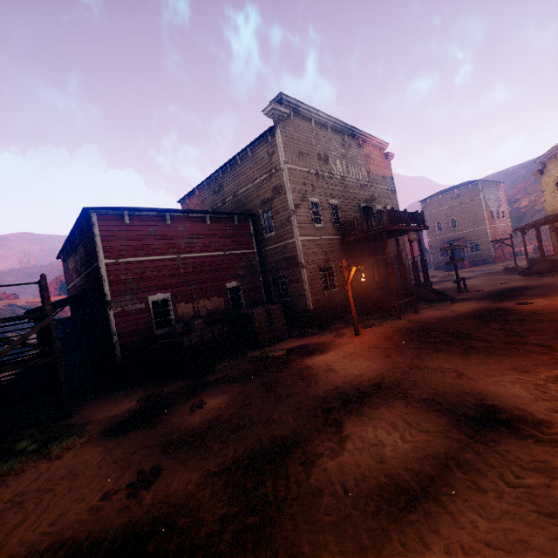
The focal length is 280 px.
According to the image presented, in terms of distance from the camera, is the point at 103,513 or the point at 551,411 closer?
the point at 103,513

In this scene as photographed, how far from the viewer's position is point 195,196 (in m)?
21.7

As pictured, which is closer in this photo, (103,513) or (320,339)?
(103,513)

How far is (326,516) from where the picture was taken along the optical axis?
11.3 feet

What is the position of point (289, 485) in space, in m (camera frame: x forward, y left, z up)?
(4.10, -0.16, -3.03)

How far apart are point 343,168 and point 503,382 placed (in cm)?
1634

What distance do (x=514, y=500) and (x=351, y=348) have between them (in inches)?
288

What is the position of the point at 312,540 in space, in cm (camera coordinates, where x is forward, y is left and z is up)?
(319, -38, -298)

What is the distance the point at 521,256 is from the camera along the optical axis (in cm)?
3928

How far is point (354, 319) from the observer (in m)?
12.2

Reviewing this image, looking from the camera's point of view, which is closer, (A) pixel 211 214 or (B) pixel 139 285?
(B) pixel 139 285

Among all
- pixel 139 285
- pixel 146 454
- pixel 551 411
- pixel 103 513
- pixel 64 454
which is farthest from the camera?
pixel 139 285

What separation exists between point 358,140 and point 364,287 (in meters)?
11.2

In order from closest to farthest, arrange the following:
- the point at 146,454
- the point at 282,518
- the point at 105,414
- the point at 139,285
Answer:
1. the point at 282,518
2. the point at 146,454
3. the point at 105,414
4. the point at 139,285

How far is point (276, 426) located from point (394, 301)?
39.4 ft

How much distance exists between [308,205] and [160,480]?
1395cm

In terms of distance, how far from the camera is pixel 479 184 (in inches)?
1446

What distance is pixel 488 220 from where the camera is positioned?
121 ft

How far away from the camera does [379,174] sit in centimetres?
2280

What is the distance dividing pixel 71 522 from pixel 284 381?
5345 mm

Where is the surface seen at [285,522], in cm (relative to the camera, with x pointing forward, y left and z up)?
(348, -8, -304)

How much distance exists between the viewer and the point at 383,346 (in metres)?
9.98

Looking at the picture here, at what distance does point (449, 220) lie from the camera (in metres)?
40.2
